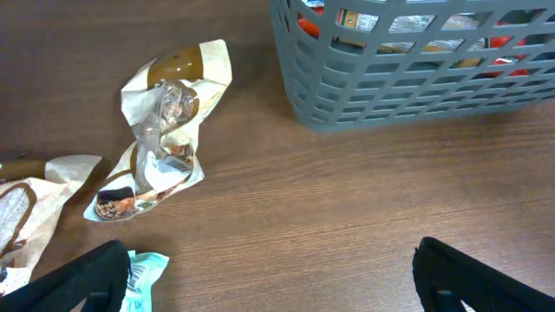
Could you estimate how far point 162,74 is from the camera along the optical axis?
0.327 metres

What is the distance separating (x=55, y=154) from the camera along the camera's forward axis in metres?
0.322

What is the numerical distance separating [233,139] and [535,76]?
1.001ft

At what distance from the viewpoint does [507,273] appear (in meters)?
0.297

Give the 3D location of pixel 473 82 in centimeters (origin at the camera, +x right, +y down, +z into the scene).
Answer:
(17.7, -6.7, 25.2)

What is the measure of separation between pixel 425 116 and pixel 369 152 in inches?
3.00

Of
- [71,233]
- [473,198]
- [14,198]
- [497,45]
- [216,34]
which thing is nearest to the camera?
[497,45]

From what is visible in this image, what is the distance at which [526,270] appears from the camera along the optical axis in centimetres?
29.9

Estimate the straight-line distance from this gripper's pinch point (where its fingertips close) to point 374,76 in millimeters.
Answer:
177

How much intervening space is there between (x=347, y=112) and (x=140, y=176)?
0.211 metres

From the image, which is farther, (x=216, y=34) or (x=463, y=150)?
(x=216, y=34)

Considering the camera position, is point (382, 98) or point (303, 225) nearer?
point (382, 98)

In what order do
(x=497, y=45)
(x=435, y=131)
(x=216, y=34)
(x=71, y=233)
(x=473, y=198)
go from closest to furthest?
1. (x=497, y=45)
2. (x=71, y=233)
3. (x=473, y=198)
4. (x=435, y=131)
5. (x=216, y=34)

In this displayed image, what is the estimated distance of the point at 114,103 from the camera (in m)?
0.352

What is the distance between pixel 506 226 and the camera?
317 millimetres

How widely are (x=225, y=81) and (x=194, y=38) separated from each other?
139 millimetres

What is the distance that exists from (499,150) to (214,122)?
0.362m

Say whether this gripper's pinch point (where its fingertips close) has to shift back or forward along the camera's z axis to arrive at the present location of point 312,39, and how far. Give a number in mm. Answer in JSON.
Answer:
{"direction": "forward", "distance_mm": 100}

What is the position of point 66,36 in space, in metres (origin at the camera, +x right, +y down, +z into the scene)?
(-0.297, -0.168, 0.390)

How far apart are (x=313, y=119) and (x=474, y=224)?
0.717ft

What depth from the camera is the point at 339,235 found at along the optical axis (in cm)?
30.3

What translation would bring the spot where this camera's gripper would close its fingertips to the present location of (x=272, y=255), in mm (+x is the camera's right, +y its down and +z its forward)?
(-5, 68, 196)

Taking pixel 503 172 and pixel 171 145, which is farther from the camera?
pixel 503 172

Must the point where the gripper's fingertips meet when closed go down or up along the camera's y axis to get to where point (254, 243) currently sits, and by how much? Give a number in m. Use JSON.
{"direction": "down", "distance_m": 0.057}

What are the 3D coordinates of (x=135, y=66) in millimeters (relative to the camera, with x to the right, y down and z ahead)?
(-192, -122, 377)

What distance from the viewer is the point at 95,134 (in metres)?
0.334

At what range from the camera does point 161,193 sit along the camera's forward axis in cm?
25.3
